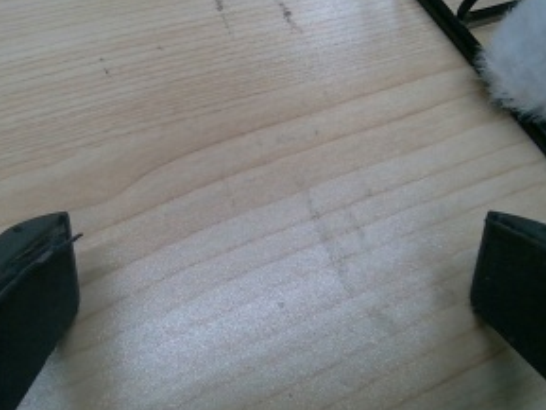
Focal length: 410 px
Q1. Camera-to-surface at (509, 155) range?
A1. About 125 millimeters

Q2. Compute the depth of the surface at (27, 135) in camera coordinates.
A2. About 116 millimeters

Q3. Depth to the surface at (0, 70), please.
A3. About 125 millimeters

